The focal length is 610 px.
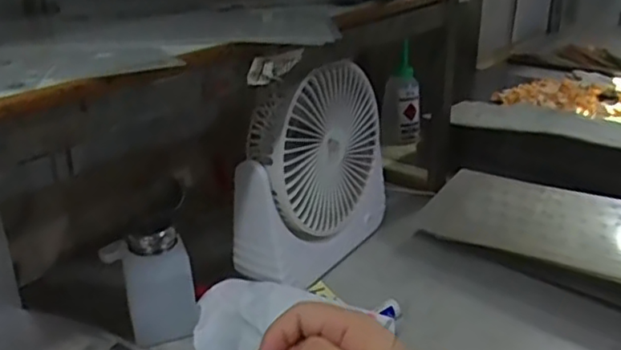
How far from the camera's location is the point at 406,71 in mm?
940

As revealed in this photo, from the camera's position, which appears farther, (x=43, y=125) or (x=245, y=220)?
(x=245, y=220)

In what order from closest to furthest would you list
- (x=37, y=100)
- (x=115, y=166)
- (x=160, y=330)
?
1. (x=37, y=100)
2. (x=160, y=330)
3. (x=115, y=166)

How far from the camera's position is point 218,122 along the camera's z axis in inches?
29.89

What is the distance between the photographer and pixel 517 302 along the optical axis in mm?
557

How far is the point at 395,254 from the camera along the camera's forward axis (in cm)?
64.3

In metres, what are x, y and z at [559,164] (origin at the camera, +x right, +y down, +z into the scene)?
(0.298, -0.013, 0.728)

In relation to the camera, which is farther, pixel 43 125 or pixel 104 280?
pixel 104 280

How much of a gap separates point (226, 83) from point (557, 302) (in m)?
0.365

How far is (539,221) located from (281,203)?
0.260 metres

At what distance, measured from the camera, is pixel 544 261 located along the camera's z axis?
548 millimetres

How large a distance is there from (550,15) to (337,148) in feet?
4.575

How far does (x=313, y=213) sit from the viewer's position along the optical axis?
0.567m

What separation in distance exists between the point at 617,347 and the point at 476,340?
0.111 m

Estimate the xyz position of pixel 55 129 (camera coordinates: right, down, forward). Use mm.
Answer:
(-134, -24, 320)

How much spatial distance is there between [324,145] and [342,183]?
0.053 metres

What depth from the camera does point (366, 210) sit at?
2.130 ft

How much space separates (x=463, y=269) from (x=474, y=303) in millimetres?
58

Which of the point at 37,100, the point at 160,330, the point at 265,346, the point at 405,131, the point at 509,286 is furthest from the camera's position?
the point at 405,131

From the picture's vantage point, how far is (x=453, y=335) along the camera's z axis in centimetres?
52.3

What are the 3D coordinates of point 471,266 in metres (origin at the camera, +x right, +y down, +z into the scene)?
(0.161, 0.091, 0.612)

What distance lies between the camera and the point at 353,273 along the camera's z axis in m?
0.593

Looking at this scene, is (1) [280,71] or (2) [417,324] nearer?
(1) [280,71]
